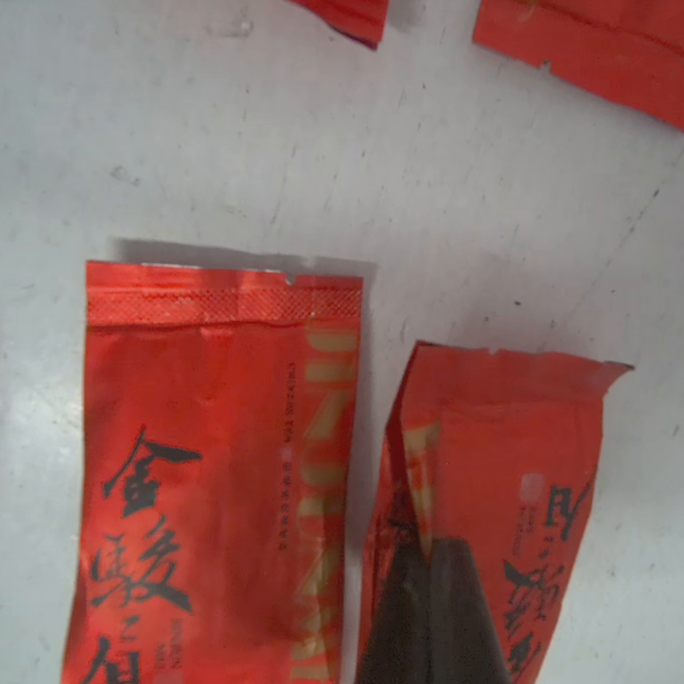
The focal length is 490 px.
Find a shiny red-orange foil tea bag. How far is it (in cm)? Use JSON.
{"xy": [221, 353], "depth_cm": 9.8}
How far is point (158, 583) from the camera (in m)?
0.097
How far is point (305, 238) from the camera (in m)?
0.109
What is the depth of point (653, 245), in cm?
12.0
